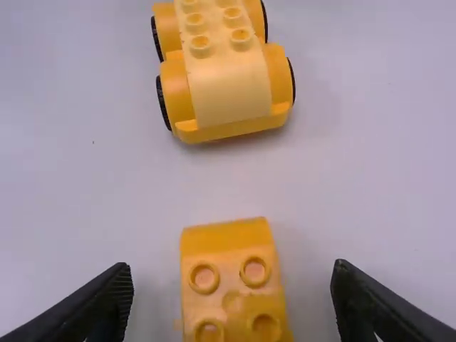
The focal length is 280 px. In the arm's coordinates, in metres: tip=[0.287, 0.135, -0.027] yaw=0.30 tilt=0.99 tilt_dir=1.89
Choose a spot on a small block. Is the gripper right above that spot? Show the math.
Small block: at (231, 278)
Going straight down, the gripper lands at: (230, 276)
Gap right in the picture ~ 0.001 m
Gap up in the picture ~ -0.003 m
Picture right, in the arm's axes = (cos(yaw), sin(yaw)) = (cos(0.30), sin(0.30)) = (0.955, 0.296)
Picture up, in the arm's axes = (-sin(yaw), cos(yaw)) = (-0.296, 0.955)
Move = gap right * picture right + gap up * picture up = 0.001 * (0.955, 0.296) + (-0.003) * (-0.296, 0.955) = (0.002, -0.003) m
Target = tip + move = (0.287, 0.135) + (0.002, -0.003) = (0.289, 0.132) m
Length of the move = sqrt(0.002**2 + (-0.003)**2) = 0.004 m
Lined up (within 0.02 m)? 0.004 < 0.02, so yes
